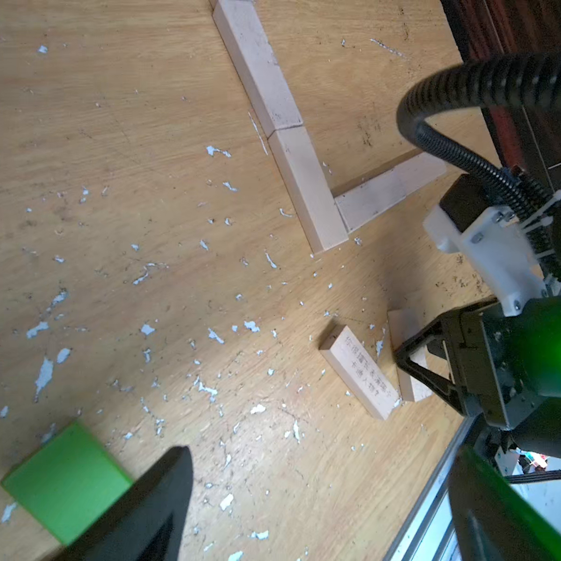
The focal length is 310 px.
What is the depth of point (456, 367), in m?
0.206
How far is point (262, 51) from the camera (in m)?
0.230
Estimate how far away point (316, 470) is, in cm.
21.9
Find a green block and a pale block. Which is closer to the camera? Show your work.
Green block: at (70, 482), depth: about 13.4 cm
Pale block: at (348, 357), depth: about 23.4 cm
Compare the depths: 13.4 < 23.4
Answer: green block
